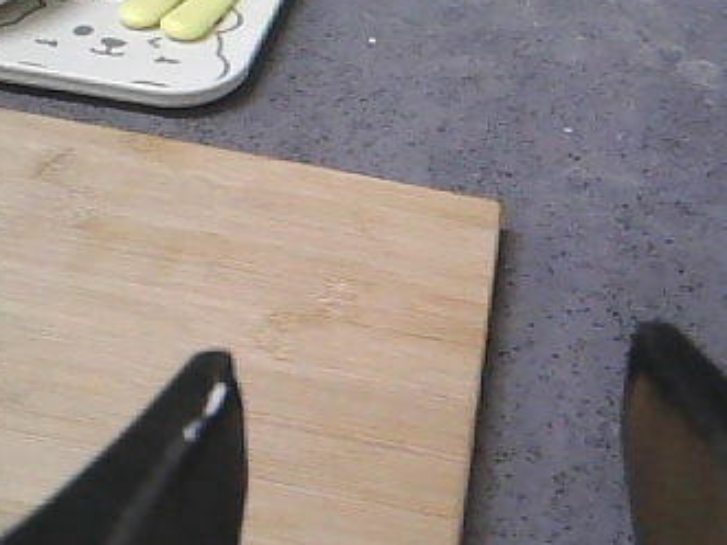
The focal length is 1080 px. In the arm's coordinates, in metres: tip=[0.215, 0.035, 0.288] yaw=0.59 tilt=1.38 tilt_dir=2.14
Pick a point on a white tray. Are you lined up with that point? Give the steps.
White tray: pixel (60, 38)
Where the gripper would land if lowered straight down: below the picture
Offset right in the picture ≈ -0.163 m
Offset up in the picture ≈ 0.381 m
Picture right, in the arm's axes = (cos(yaw), sin(yaw)) = (cos(0.59), sin(0.59)) = (0.831, 0.556)
Picture up, in the arm's axes = (-sin(yaw), cos(yaw)) = (-0.556, 0.831)
Move = offset right · picture right + offset up · picture up = -0.163 · (0.831, 0.556) + 0.381 · (-0.556, 0.831) = (-0.347, 0.226) m
New position = tip + move = (0.215, 0.035) + (-0.347, 0.226) = (-0.132, 0.261) m
Length of the move = √((-0.347)² + 0.226²) = 0.414 m
Lined up (within 0.02 m)? 0.414 ≥ 0.02, so no
